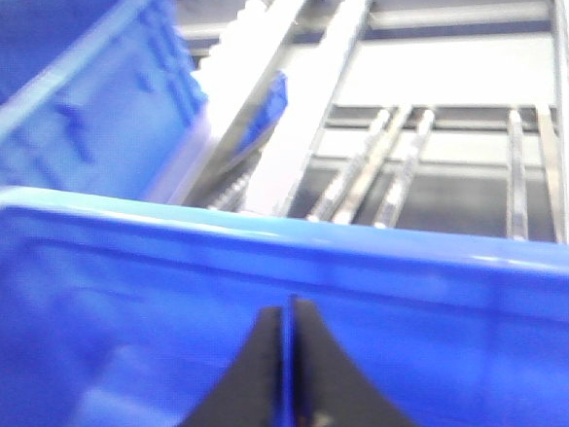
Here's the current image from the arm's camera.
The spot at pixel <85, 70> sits 407 millimeters from the camera.
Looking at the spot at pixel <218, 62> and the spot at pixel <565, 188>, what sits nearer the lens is the spot at pixel <565, 188>.
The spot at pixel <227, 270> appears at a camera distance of 249 millimeters.
